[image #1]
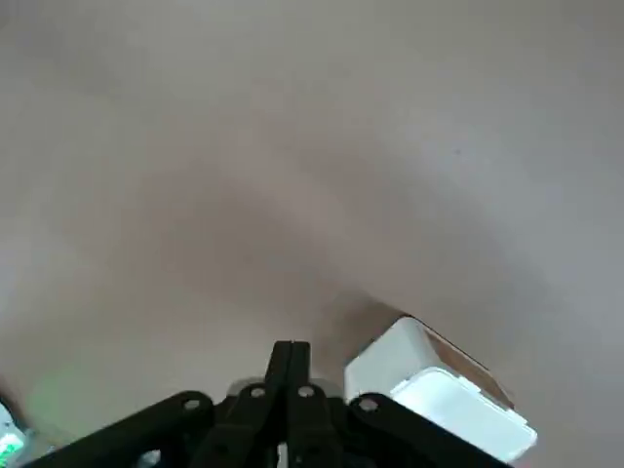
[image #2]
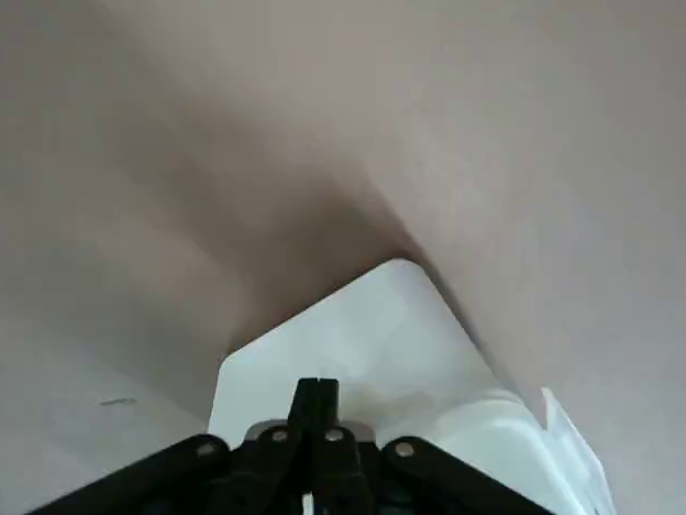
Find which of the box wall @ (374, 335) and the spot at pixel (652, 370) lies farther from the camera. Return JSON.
{"value": "spot at pixel (652, 370)"}

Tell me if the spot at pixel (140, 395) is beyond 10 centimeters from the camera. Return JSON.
{"value": true}

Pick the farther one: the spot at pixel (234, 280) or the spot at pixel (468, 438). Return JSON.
{"value": "spot at pixel (234, 280)"}

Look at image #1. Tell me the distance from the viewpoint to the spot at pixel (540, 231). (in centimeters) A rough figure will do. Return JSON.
{"value_cm": 47}

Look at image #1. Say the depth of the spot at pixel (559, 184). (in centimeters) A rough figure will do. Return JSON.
{"value_cm": 44}

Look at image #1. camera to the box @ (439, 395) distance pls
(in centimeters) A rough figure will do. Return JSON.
{"value_cm": 42}

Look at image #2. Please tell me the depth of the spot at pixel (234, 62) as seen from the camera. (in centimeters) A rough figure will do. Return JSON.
{"value_cm": 17}

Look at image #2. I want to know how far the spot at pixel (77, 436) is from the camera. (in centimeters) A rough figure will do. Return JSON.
{"value_cm": 27}

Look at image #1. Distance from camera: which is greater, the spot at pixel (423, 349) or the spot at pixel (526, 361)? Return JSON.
{"value": "spot at pixel (526, 361)"}

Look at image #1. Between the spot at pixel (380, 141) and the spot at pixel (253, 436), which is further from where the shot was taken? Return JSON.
{"value": "spot at pixel (380, 141)"}

